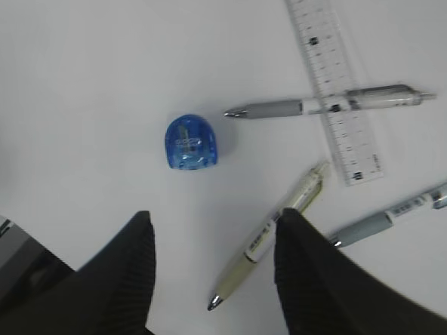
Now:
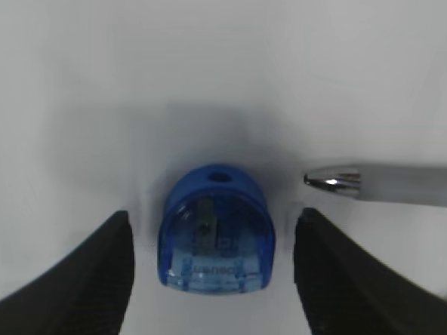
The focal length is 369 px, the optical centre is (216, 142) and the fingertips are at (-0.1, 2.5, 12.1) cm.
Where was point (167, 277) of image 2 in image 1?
[172, 164]
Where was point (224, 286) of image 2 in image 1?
[198, 164]
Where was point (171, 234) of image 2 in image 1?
[171, 142]
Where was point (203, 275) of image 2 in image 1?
[188, 160]
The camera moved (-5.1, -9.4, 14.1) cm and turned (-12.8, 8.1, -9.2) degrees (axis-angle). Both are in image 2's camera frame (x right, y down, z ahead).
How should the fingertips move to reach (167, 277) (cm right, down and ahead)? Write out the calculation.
Match in image 1: (172, 164)
Lens distortion: small
With the camera's turn undone = (172, 164) rotated by (12.8, -8.1, 9.2) degrees = (120, 69)
Shift in y = 69 - 277 = -208 px
Pixels from centre = 69 - 142 = -73 px
Depth = (focal length · move down - pixels from centre · move ahead) / shift = (369 · (-9.4) - (-73) · 14.1) / (-208) = (-3468.6 - (-1029.3)) / (-208) = -2439.3 / (-208) = 11.7 cm
Right of the camera = (x - centre x) · depth / focal length = (167 - 216) · 11.7 / 369 = -1.6 cm
Down from the camera = (y - centre y) · depth / focal length = (277 - 142) · 11.7 / 369 = 4.3 cm
Offset = (right, down, depth) - fingertips = (-1.6, 4.3, 11.7) - (-0.1, 2.5, 12.1) = (-1.5, 1.8, -0.4) cm
Is that point where the fingertips would close? maybe
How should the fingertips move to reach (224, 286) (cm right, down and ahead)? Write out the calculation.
Match in image 1: (198, 164)
Lens distortion: small
With the camera's turn undone = (198, 164) rotated by (12.8, -8.1, 9.2) degrees = (148, 73)
Shift in y = 73 - 286 = -213 px
Pixels from centre = 73 - 142 = -69 px
Depth = (focal length · move down - pixels from centre · move ahead) / shift = (369 · (-9.4) - (-69) · 14.1) / (-213) = (-3468.6 - (-972.9)) / (-213) = -2495.7 / (-213) = 11.7 cm
Right of the camera = (x - centre x) · depth / focal length = (224 - 216) · 11.7 / 369 = 0.3 cm
Down from the camera = (y - centre y) · depth / focal length = (286 - 142) · 11.7 / 369 = 4.6 cm
Offset = (right, down, depth) - fingertips = (0.3, 4.6, 11.7) - (-0.1, 2.5, 12.1) = (0.4, 2.1, -0.4) cm
Is that point where the fingertips would close? maybe
